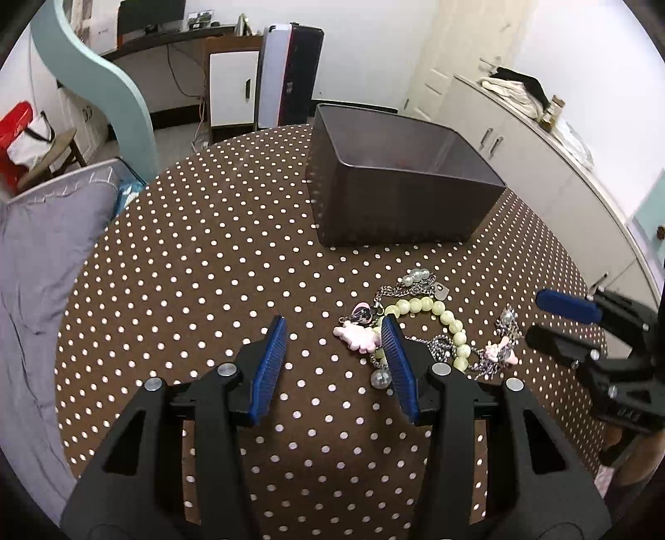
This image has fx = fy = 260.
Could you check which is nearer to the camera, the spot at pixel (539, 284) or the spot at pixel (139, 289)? Weighing the spot at pixel (539, 284) against the spot at pixel (139, 289) for camera distance, the nearer is the spot at pixel (139, 289).
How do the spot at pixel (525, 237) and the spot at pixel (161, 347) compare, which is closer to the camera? Checking the spot at pixel (525, 237) against the spot at pixel (161, 347), the one with less depth is the spot at pixel (161, 347).
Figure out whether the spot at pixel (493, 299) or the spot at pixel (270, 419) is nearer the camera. The nearer to the camera, of the spot at pixel (270, 419) and the spot at pixel (493, 299), is the spot at pixel (270, 419).
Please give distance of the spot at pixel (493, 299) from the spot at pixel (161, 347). The spot at pixel (493, 299) and the spot at pixel (161, 347) are 0.235 m apart.
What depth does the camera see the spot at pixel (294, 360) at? The camera is separated from the spot at pixel (294, 360) by 0.126 m.
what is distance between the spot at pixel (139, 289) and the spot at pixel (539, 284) The spot at pixel (539, 284) lies at a distance from the spot at pixel (139, 289) of about 0.346 m.
